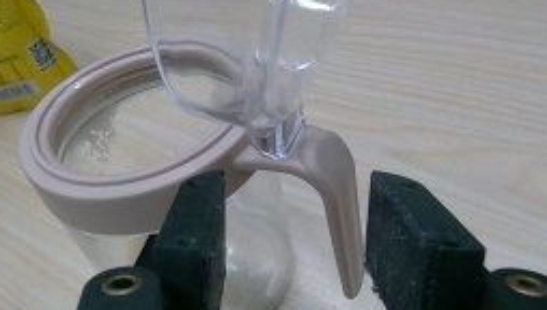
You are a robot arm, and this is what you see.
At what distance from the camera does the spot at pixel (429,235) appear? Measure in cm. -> It's roughly 7.4 centimetres from the lens.
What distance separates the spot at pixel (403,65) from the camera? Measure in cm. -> That's 30.5 centimetres.
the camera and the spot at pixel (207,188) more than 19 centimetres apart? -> No
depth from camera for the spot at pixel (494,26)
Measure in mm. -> Maybe 325 millimetres.
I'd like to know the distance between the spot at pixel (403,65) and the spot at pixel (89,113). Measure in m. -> Looks like 0.207 metres.
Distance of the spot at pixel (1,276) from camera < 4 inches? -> No
